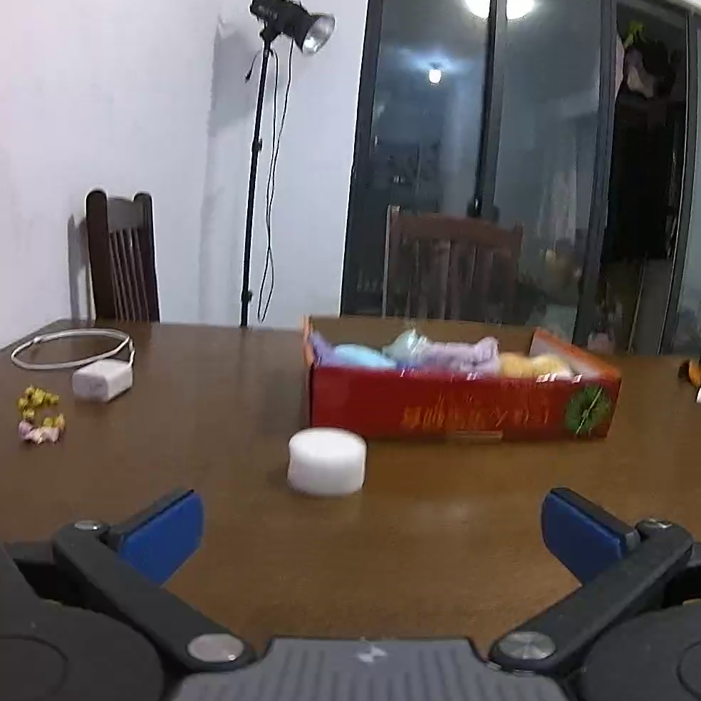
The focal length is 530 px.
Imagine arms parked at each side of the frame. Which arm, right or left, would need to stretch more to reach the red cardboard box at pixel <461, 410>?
left
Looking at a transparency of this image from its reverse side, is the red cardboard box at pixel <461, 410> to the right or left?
left
